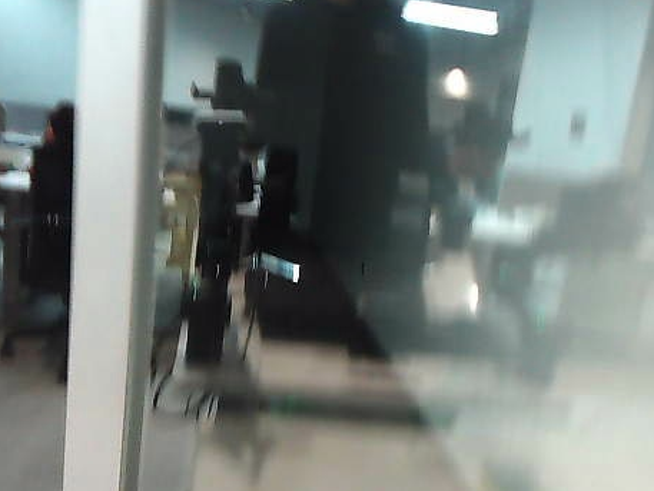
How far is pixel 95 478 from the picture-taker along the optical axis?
41.9 centimetres

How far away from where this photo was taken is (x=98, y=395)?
1.343 ft

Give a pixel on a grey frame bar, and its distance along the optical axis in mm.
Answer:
(109, 282), 398 mm

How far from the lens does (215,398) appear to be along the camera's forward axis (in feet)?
3.410

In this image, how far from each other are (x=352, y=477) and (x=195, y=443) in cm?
22.5

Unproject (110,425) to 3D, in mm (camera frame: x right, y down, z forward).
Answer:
(-139, 116, 415)

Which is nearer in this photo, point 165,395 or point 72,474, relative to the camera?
point 72,474

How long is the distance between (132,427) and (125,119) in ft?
0.653

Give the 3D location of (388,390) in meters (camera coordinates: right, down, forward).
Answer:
(0.106, 0.249, 1.106)

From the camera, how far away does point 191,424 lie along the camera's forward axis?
0.950 m

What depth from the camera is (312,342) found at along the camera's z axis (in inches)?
50.59

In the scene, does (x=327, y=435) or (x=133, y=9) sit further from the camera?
(x=327, y=435)

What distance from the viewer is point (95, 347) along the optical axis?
40.3 cm

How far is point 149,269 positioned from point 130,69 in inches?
4.81

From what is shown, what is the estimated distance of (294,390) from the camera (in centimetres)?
105.7

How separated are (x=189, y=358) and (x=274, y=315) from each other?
0.842 feet

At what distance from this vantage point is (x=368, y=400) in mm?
1061
